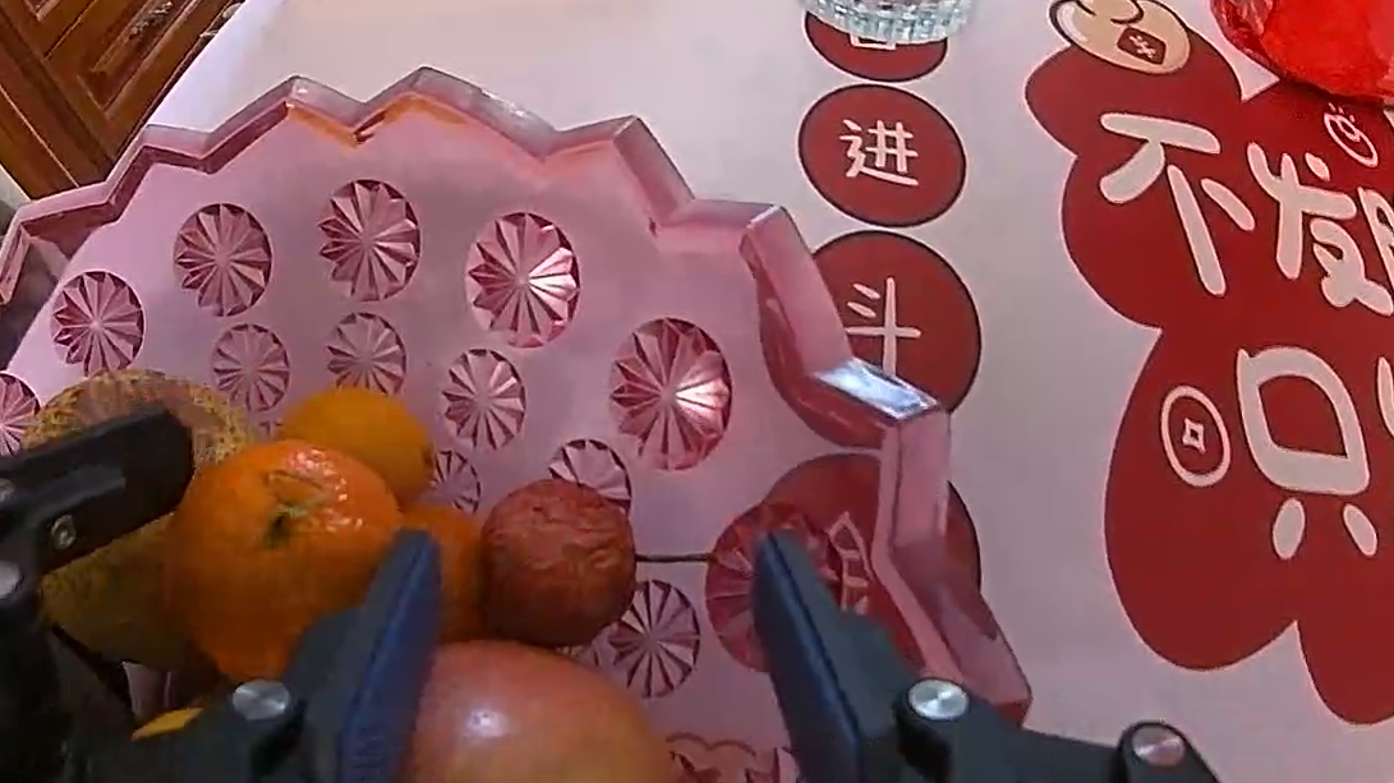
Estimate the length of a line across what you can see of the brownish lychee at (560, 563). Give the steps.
Actual size ≈ 2.9 cm
Opposite edges: (479, 563), (636, 563)
Size in pixels = 636 - 479 = 157 px
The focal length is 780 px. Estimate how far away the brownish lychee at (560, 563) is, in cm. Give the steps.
Distance from the camera = focal length · actual size / size in pixels = 780 · 2.9 / 157 = 14.4 cm
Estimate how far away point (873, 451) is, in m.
0.12
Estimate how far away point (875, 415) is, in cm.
11.6
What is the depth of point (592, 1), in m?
0.29
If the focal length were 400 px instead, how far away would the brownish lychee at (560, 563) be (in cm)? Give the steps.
Distance from the camera = focal length · actual size / size in pixels = 400 · 2.9 / 157 = 7.4 cm
